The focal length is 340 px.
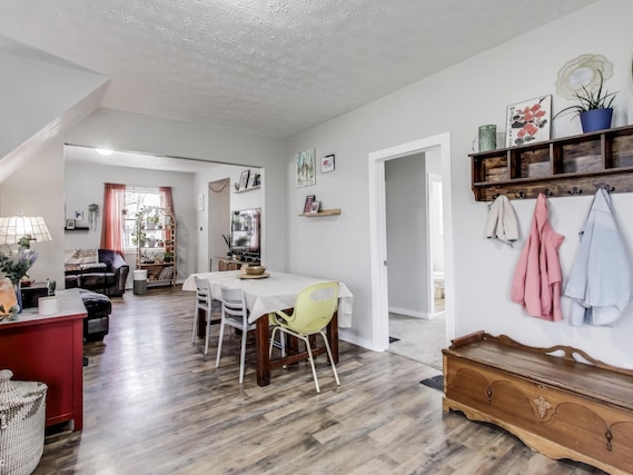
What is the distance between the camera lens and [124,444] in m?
2.03

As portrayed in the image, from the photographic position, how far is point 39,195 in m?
3.22

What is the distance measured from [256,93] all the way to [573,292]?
9.72ft

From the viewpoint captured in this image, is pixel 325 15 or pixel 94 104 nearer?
pixel 325 15

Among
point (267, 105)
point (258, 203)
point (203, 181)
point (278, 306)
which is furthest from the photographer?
point (203, 181)

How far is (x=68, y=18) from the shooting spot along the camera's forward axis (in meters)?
2.06

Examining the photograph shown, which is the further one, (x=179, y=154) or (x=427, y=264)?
(x=427, y=264)

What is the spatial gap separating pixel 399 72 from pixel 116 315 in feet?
16.9

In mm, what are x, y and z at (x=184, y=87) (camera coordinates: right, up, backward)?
(-1199, 1358, -3089)

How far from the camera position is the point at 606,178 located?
206 cm

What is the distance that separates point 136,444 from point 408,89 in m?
3.47

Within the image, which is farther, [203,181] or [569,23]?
[203,181]

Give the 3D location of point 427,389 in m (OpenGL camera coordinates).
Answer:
(0.87, -1.20, -2.74)

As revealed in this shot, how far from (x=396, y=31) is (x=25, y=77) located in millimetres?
2711

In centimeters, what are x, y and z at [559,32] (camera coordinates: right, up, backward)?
(157, 133, -227)

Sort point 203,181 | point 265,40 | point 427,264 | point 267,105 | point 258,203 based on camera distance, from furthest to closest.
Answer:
point 203,181 > point 258,203 > point 427,264 > point 267,105 > point 265,40

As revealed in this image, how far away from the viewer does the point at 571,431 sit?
6.04ft

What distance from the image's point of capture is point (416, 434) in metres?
2.14

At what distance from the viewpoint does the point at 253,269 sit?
12.2ft

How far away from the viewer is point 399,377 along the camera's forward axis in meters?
2.97

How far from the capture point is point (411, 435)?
2127 millimetres

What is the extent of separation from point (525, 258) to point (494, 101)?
119 cm

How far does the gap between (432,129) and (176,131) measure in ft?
9.30
